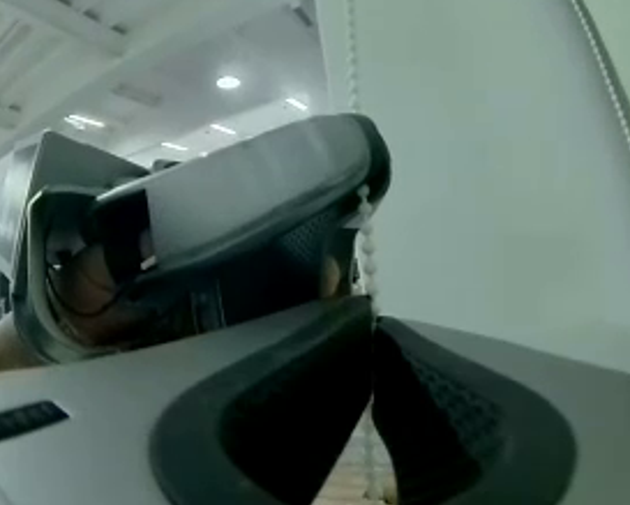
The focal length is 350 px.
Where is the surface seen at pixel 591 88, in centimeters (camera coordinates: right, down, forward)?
(18.8, -10.0, 17.1)

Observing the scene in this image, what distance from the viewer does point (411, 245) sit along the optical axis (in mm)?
249

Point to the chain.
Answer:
(368, 257)

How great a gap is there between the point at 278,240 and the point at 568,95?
0.22m

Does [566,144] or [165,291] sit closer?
[165,291]

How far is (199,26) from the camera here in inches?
68.56

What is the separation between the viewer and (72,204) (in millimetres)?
130

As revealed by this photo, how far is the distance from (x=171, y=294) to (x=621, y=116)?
0.888ft

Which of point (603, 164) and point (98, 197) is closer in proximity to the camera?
point (98, 197)

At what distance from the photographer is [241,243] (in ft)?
0.36

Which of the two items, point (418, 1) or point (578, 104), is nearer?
point (578, 104)

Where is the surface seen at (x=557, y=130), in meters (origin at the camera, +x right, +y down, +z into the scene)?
(0.163, -0.074, 0.188)

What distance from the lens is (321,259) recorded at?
12.0 centimetres

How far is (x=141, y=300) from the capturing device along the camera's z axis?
143mm

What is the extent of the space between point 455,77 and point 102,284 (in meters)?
0.25

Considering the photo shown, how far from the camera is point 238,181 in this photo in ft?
0.36

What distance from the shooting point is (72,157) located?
5.82 inches

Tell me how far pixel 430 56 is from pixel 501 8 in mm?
70
